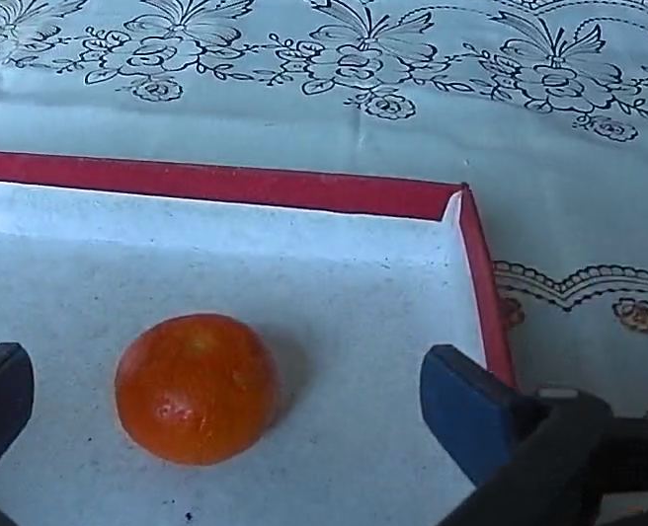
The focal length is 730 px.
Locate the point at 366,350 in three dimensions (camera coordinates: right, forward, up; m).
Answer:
(0.014, 0.243, -0.029)

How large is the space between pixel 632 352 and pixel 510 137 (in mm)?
148

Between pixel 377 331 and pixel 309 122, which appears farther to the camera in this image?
pixel 309 122

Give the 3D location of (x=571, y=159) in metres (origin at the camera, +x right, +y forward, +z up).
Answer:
(0.122, 0.345, 0.048)

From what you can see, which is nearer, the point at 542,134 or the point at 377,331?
the point at 377,331

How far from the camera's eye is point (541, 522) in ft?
0.230

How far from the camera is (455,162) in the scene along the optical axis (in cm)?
33.8

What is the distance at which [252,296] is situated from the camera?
259 millimetres

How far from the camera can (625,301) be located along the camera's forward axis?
267mm

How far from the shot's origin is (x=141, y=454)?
0.675ft

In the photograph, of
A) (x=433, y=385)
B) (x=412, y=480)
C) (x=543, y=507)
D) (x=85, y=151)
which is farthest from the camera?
(x=85, y=151)

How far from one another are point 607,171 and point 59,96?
11.39 inches

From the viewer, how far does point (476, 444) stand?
11.6 cm

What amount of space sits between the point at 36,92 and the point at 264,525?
289 mm

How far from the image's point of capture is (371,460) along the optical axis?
0.211 meters

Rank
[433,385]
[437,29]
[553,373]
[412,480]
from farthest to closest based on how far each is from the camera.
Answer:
[437,29] → [553,373] → [412,480] → [433,385]

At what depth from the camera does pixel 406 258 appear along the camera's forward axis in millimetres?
273

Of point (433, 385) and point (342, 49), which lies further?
point (342, 49)

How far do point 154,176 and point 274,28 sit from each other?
9.13 inches

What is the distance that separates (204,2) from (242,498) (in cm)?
38.0

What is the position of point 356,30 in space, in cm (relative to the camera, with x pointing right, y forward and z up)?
(2.3, 46.4, 15.1)

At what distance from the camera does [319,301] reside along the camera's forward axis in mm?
259

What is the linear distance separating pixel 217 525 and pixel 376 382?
7.0 centimetres
